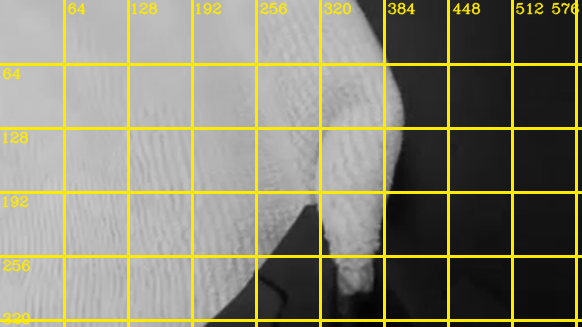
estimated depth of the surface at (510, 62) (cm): 13.4
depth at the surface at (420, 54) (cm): 13.9
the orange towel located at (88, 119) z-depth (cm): 14.9
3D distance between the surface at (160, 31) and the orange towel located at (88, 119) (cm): 3.1
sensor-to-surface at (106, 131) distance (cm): 14.6
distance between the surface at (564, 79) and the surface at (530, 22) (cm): 1.7
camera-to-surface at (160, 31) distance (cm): 14.8
